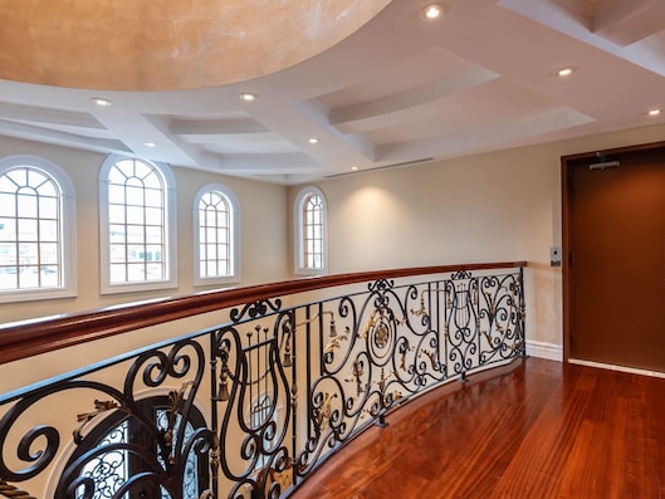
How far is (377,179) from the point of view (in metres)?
5.38

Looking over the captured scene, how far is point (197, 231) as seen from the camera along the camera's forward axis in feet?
18.1

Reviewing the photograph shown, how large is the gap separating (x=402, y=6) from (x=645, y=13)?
127 cm

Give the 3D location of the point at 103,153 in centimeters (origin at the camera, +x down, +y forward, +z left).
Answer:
(-116, 459, 276)

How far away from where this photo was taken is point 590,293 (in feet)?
11.8

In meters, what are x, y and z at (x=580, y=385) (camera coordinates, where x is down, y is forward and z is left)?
(1.13, 2.91, -2.06)

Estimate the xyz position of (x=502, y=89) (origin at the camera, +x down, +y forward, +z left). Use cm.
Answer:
(-132, 297, -141)

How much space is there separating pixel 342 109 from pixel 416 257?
7.53ft

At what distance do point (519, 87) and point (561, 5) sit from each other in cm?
115

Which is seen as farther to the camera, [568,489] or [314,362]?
[314,362]

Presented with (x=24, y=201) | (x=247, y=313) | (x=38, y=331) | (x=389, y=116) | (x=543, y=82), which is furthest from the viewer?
(x=24, y=201)

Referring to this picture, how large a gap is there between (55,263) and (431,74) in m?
4.42

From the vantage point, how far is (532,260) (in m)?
3.87

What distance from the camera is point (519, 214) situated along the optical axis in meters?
3.98

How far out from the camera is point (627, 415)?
2.35 m

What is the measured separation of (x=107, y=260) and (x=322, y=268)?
3.07 m

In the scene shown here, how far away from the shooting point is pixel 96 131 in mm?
3842

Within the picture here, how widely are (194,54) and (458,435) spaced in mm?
3084

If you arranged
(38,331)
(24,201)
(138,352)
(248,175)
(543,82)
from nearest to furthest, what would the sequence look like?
(38,331)
(138,352)
(543,82)
(24,201)
(248,175)

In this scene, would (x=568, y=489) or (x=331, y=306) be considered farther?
(x=331, y=306)

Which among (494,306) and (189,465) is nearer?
(494,306)

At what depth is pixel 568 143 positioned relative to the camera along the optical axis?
3.64m

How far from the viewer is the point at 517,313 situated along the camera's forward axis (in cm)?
377
